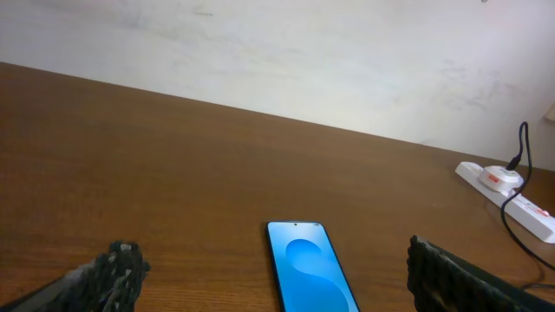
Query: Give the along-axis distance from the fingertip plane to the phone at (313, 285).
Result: Close to 12.4 cm.
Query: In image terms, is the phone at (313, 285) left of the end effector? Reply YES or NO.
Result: NO
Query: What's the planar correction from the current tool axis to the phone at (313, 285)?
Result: The gripper should go 3.6 cm right and 16.7 cm down.
